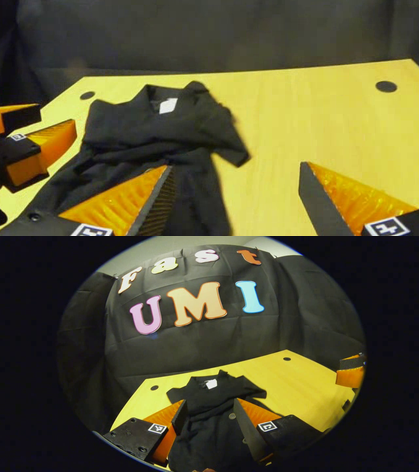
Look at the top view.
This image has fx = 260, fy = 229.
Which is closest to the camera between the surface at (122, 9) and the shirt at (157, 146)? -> The shirt at (157, 146), I think.
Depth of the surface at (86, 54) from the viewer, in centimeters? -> Its depth is about 100.3 cm.
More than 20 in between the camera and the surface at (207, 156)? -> no
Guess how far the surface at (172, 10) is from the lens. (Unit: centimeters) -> The camera is 77.7 cm from the surface at (172, 10).
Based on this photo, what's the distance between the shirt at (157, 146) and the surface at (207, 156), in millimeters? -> ~82 mm
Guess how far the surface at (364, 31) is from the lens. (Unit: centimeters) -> 62.3 cm.
